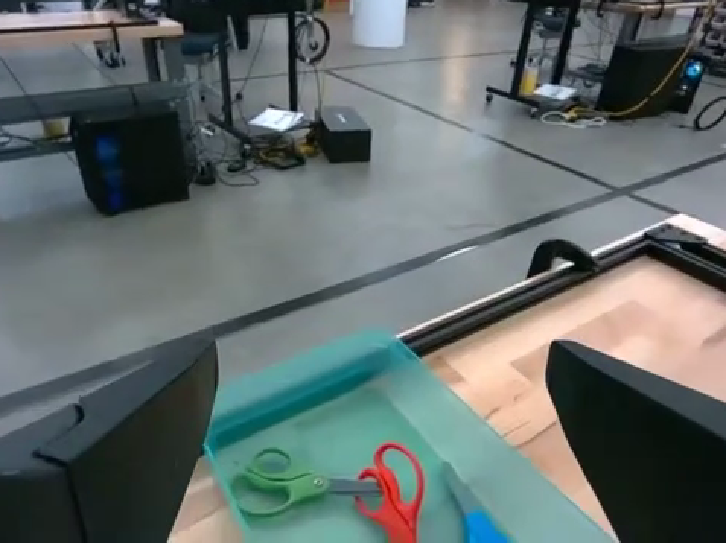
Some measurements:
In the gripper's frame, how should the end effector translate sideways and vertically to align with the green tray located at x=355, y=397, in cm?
right: 0.2 centimeters, down: 21.0 centimeters
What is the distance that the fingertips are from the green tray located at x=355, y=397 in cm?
36.4 centimeters
